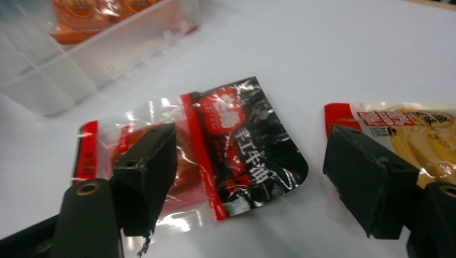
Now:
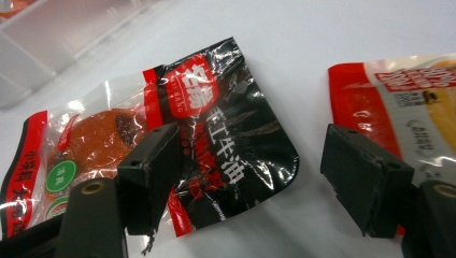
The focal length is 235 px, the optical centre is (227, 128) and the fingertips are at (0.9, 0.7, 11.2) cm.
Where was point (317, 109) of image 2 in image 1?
[317, 134]
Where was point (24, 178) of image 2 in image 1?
[86, 173]
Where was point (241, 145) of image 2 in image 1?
[265, 156]
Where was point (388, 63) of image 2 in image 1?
[366, 106]
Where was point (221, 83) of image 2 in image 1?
[245, 110]
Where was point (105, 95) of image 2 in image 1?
[149, 112]
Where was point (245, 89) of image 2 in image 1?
[267, 117]
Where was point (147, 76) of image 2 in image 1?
[184, 100]
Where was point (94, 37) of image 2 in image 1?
[131, 62]
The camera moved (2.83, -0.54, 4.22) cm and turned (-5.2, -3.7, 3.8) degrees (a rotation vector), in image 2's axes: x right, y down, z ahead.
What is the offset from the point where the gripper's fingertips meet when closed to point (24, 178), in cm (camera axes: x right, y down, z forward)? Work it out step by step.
Same point in image 1: (86, 173)
Lens distortion: small
Without the rotation = (86, 173) rotated by (5.2, 3.7, -3.8) degrees = (110, 158)
Parallax in x = 110 - 24 = 86 px
Pixels from centre = 110 - 227 = -117 px
Depth = (focal length × move right - pixels from centre × move ahead) / parallax = (235 × 2.83 - (-117) × 4.22) / 86 = (665.05 - (-493.74)) / 86 = 1158.79 / 86 = 13.5 cm
Right of the camera = (x - centre x) × depth / focal length = (24 - 227) × 13.5 / 235 = -11.7 cm
Down from the camera = (y - centre y) × depth / focal length = (178 - 128) × 13.5 / 235 = 2.9 cm
From the fingertips = (right, down, depth) - fingertips = (-11.7, 2.9, 13.5) - (0.9, 0.7, 11.2) = (-12.6, 2.2, 2.3) cm
Would the fingertips close on that exact spot? no
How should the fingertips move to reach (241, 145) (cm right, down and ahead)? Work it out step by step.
Same point in image 1: (265, 156)
Lens distortion: small
Without the rotation = (265, 156) rotated by (5.2, 3.7, -3.8) degrees = (282, 132)
Parallax in x = 282 - 241 = 41 px
Pixels from centre = 282 - 227 = 55 px
Depth = (focal length × move right - pixels from centre × move ahead) / parallax = (235 × 2.83 - 55 × 4.22) / 41 = (665.05 - 232.1) / 41 = 432.95 / 41 = 10.6 cm
Right of the camera = (x - centre x) × depth / focal length = (241 - 227) × 10.6 / 235 = 0.6 cm
Down from the camera = (y - centre y) × depth / focal length = (145 - 128) × 10.6 / 235 = 0.8 cm
From the fingertips = (right, down, depth) - fingertips = (0.6, 0.8, 10.6) - (0.9, 0.7, 11.2) = (-0.3, 0.1, -0.6) cm
Would the fingertips close on that exact spot? yes
